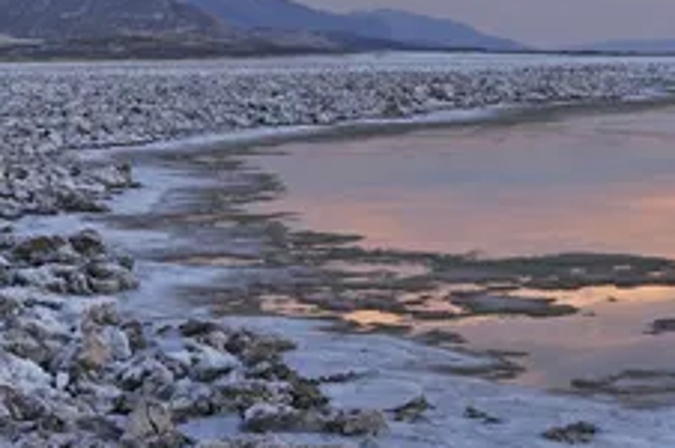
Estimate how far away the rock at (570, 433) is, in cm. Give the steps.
Opposite edges: (541, 436), (598, 430)
Actual span ≈ 33.9 cm
Span in the image = √((598 - 541)² + (436 - 430)²) = 57 px
Focal length ≈ 1370 px
Depth = focal length · actual span / span in the image = 1370 · 33.9 / 57 = 814.8 cm
